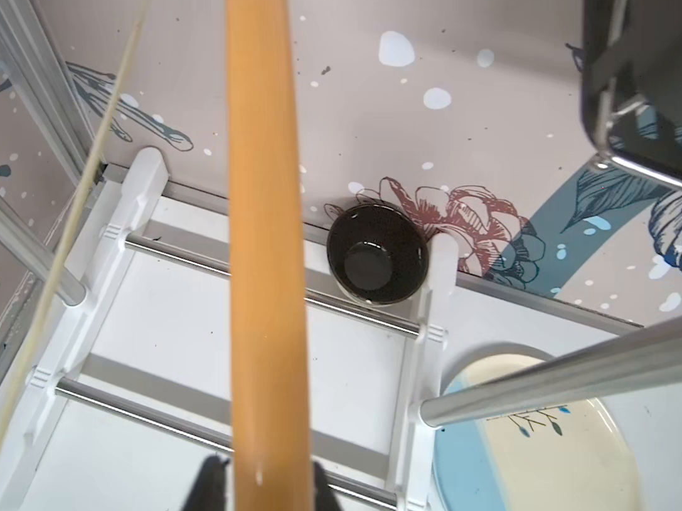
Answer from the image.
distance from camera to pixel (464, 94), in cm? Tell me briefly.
The depth of pixel (464, 94) is 38.2 cm.
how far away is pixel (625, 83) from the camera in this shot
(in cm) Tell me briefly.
Pixel (625, 83) lies at roughly 16.9 cm from the camera.
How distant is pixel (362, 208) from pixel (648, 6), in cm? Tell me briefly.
The direct distance between pixel (648, 6) and pixel (362, 208) works out to 34.4 cm.
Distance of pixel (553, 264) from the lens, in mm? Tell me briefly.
From the lens, pixel (553, 264) is about 552 mm away.
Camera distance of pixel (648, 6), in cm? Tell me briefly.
The distance from the camera to pixel (648, 6) is 16.3 cm.
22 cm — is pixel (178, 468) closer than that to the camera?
No.
